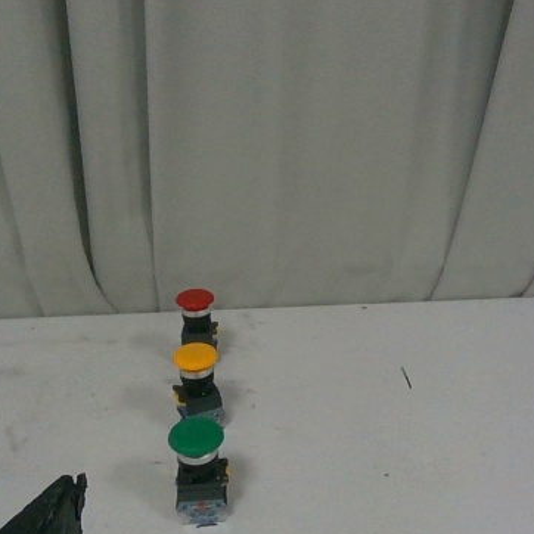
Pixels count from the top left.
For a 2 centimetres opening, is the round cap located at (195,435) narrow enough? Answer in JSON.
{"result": false}
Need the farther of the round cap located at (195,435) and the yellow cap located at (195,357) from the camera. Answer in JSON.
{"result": "yellow cap"}
